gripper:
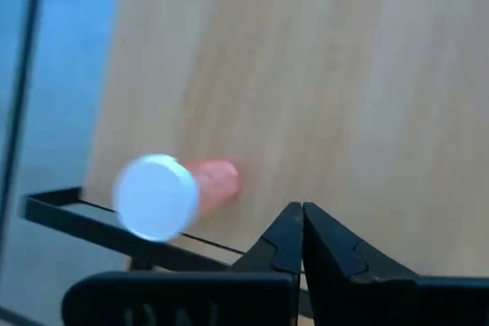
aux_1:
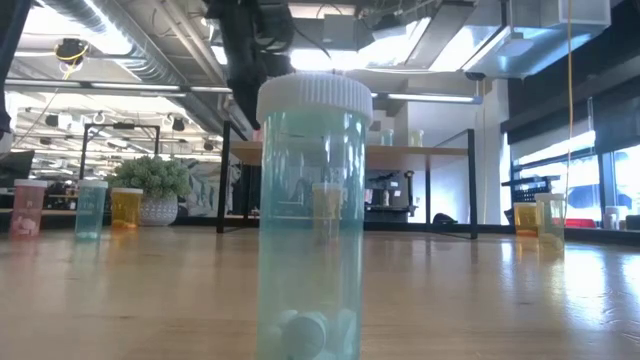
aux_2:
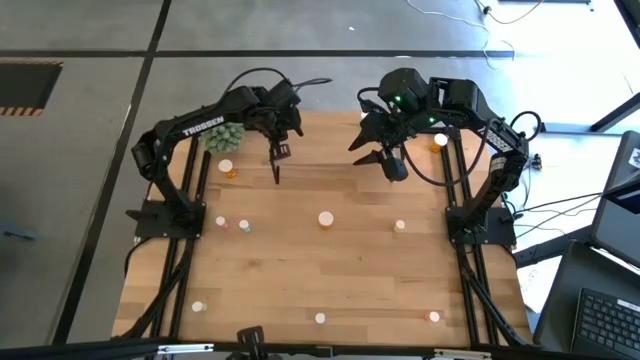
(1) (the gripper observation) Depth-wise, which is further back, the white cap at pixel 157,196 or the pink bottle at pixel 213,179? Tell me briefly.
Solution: the pink bottle
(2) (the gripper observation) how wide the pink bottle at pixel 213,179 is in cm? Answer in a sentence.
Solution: It's about 2.5 cm across.
